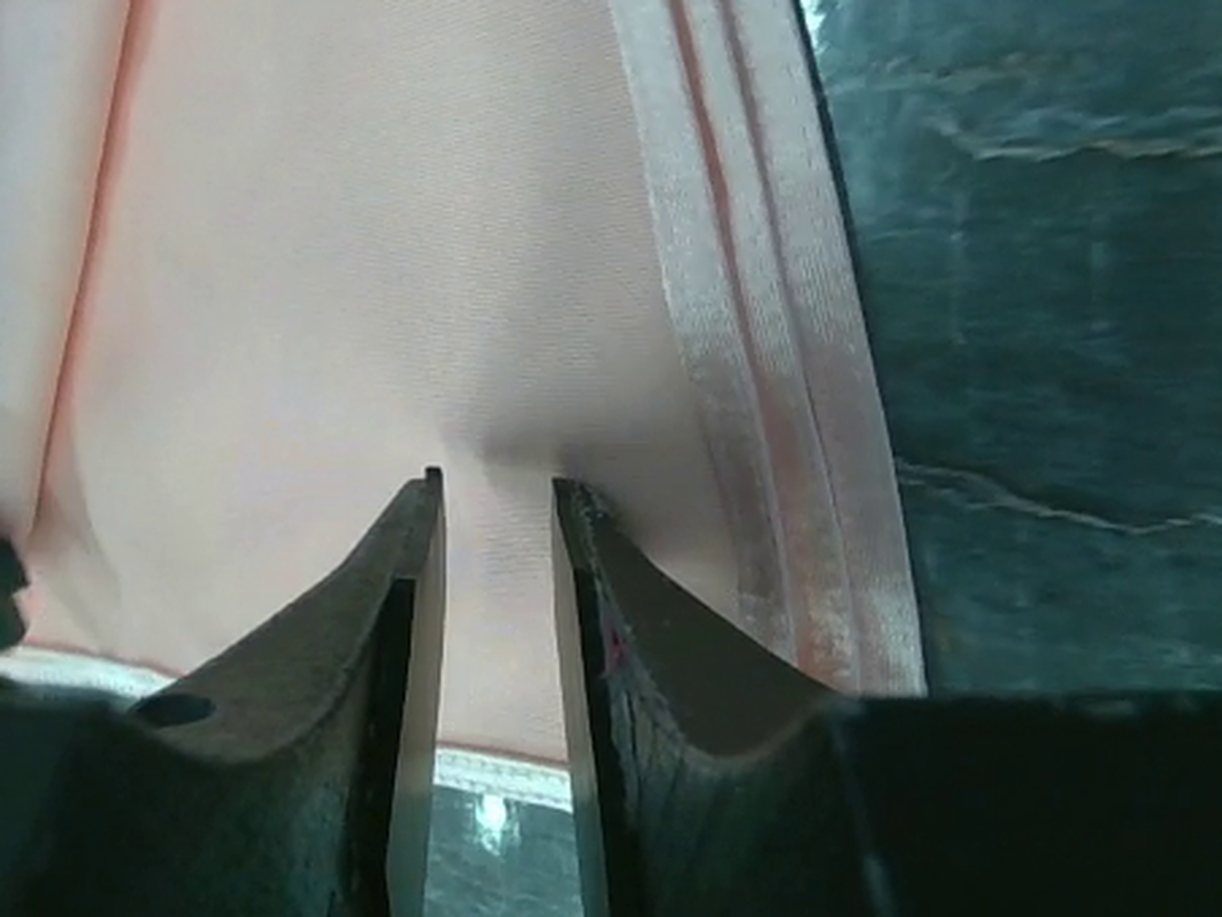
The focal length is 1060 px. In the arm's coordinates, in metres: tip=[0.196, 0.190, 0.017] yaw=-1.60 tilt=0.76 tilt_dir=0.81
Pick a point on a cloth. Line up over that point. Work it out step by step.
Cloth: at (269, 112)
Where the gripper would land: (534, 480)
Gap right in the picture ≈ -0.048 m
Gap up in the picture ≈ 0.050 m
Picture right, in the arm's axes = (cos(yaw), sin(yaw)) = (cos(-1.60), sin(-1.60)) = (-0.029, -1.000)
Picture up, in the arm's axes = (-sin(yaw), cos(yaw)) = (1.000, -0.029)
Move = gap right × picture right + gap up × picture up = -0.048 × (-0.029, -1.000) + 0.050 × (1.000, -0.029) = (0.051, 0.047) m
Goal = tip + move = (0.196, 0.190) + (0.051, 0.047) = (0.247, 0.237) m
Length of the move = √(0.051² + 0.047²) = 0.069 m
Lined up to begin with (within 0.02 m)? 0.069 ≥ 0.02, so no
